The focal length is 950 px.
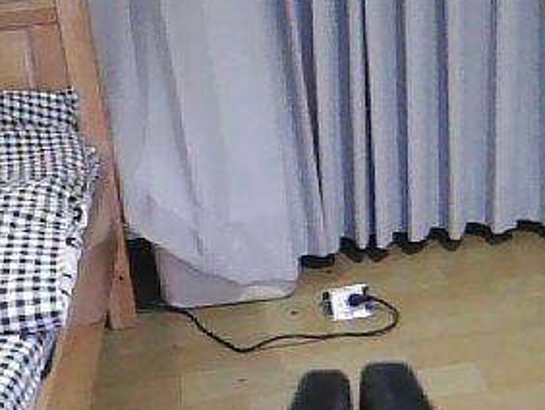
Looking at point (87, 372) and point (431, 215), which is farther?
point (431, 215)

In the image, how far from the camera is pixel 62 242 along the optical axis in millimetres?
1446

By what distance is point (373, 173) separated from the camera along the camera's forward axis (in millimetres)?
2506

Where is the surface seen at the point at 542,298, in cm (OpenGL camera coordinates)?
(65.4, -22.8, -228.2)

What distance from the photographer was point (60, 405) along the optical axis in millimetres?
1355

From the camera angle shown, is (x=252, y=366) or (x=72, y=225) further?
(x=252, y=366)

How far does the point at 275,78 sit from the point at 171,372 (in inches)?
28.59

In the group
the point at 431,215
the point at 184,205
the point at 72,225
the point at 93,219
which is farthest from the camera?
the point at 431,215

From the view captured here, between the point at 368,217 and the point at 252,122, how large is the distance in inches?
18.01

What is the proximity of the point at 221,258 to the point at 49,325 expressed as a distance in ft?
3.419

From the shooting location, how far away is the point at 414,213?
2563mm

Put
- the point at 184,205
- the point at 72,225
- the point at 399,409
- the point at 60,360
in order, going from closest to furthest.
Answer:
1. the point at 399,409
2. the point at 60,360
3. the point at 72,225
4. the point at 184,205

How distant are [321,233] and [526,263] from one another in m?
0.545

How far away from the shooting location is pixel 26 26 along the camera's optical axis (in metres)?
2.107

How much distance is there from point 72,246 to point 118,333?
824mm

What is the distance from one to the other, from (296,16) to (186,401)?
0.974m

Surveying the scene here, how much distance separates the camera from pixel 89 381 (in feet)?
5.260

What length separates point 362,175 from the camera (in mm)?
2503

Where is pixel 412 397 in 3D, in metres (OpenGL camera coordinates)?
(0.016, -0.022, -0.106)

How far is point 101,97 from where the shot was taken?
217.0cm

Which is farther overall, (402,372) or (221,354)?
(221,354)

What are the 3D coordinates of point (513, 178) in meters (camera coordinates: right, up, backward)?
(0.657, 0.071, -2.569)

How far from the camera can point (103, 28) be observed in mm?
2239
